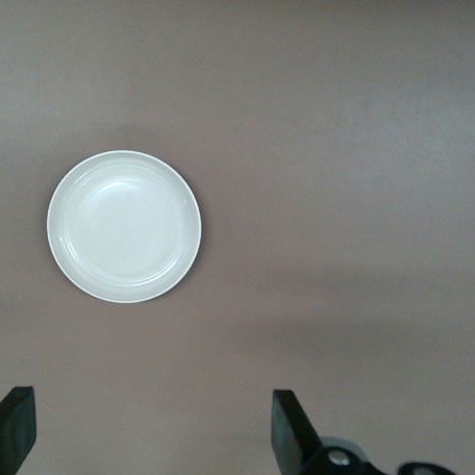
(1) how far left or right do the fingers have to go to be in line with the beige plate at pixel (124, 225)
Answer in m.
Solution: 0.065 m to the left
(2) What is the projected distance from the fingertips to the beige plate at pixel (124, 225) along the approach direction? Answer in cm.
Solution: 38.4 cm
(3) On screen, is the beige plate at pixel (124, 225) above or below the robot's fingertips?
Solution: above
